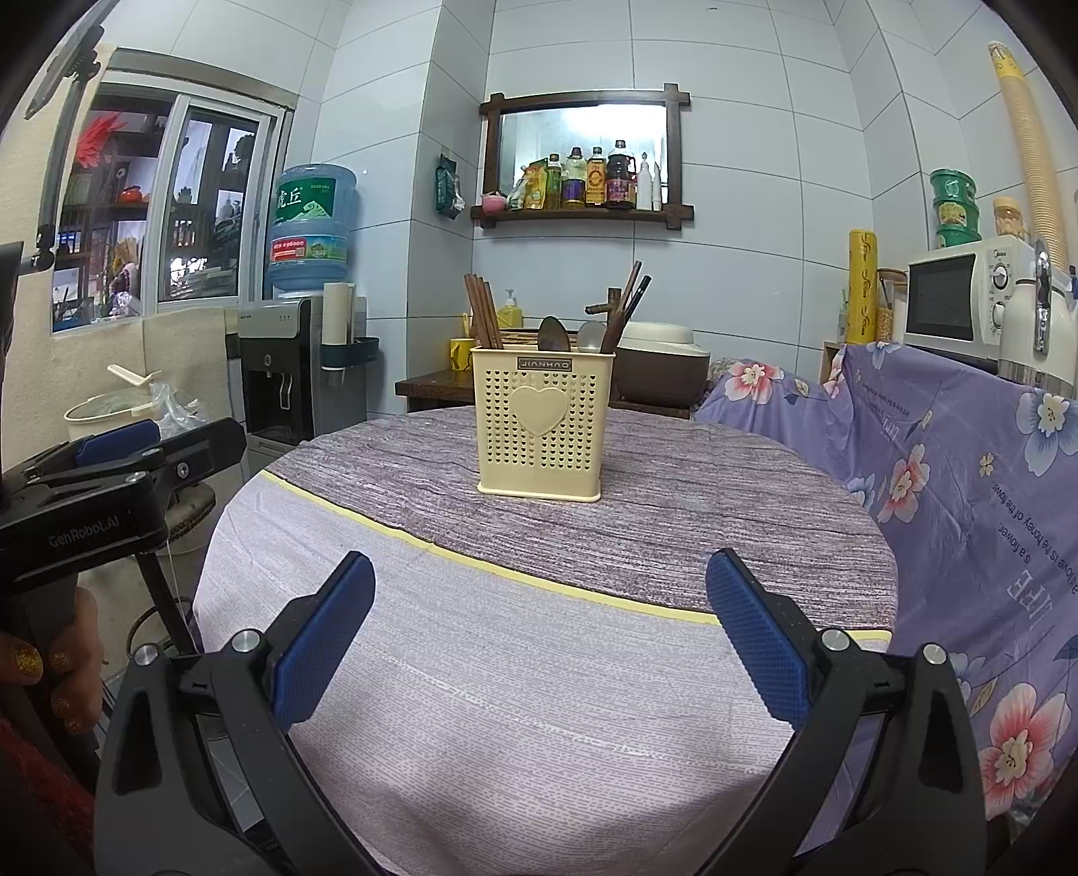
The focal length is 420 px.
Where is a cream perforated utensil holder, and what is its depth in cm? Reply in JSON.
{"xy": [540, 405], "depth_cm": 40.7}
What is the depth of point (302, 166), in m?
0.861
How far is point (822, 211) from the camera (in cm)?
101.3
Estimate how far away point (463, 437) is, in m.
0.629
